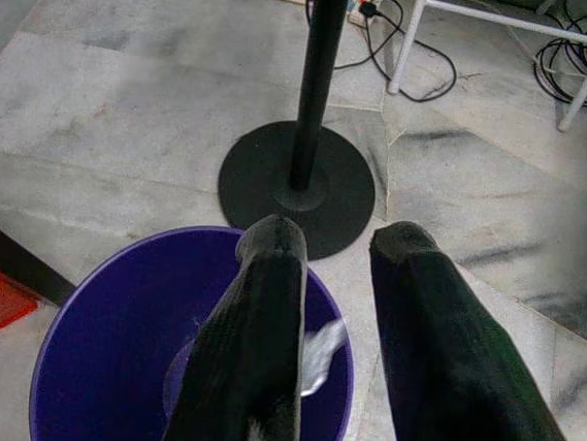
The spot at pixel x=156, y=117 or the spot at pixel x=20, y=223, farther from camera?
It would be the spot at pixel x=156, y=117.

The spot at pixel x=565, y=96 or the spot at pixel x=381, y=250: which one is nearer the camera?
The spot at pixel x=381, y=250.

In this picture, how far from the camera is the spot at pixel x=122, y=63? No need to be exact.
I'd estimate 34in.

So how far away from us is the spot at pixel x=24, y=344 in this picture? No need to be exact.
Maybe 25in.

